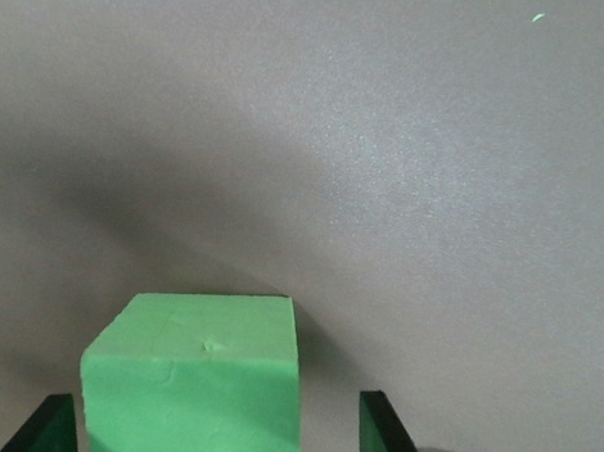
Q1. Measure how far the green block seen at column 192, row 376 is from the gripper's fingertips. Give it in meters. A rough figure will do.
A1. 0.04

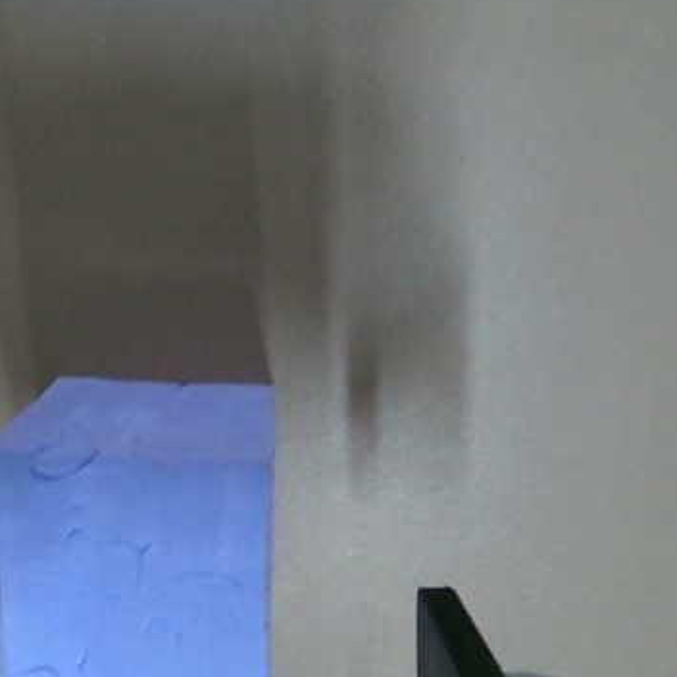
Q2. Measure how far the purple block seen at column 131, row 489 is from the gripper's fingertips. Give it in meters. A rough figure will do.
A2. 0.03

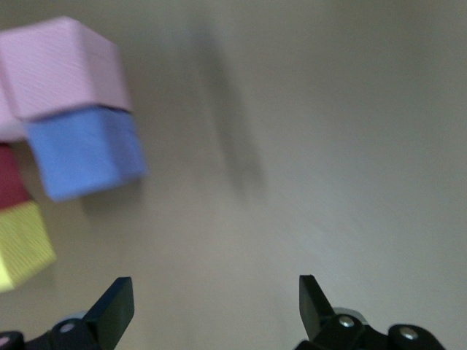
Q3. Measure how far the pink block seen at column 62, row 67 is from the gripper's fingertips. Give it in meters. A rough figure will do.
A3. 0.18

